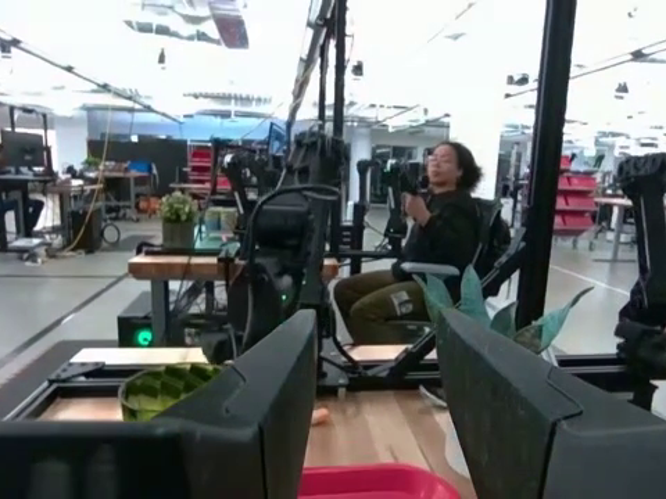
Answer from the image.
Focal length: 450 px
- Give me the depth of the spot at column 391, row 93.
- 5212 mm.
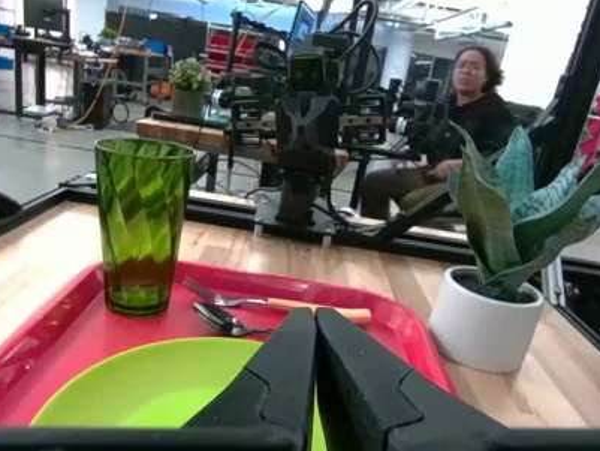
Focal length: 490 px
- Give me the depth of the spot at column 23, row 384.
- 344 mm.
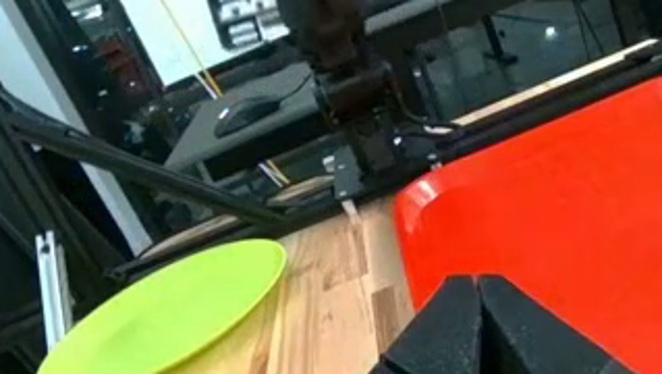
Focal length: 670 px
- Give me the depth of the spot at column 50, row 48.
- 3593 mm.
